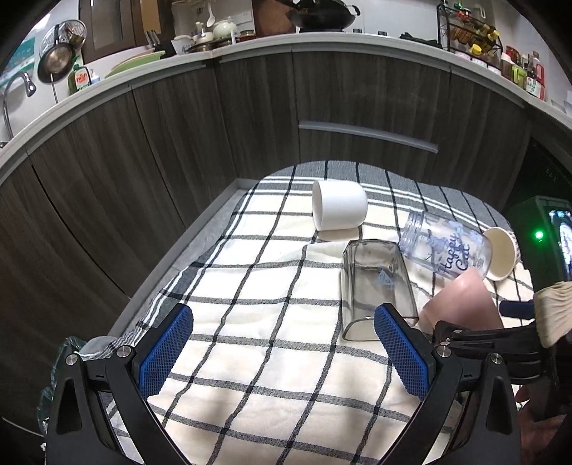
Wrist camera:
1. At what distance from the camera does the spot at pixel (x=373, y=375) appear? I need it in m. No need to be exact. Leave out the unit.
0.17
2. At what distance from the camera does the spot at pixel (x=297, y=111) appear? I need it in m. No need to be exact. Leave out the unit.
0.80
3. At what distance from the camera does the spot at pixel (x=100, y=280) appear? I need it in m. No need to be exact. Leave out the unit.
0.55
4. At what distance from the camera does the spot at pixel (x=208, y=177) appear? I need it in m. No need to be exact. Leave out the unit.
1.00
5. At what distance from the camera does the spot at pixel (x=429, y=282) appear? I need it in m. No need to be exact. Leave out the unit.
0.23
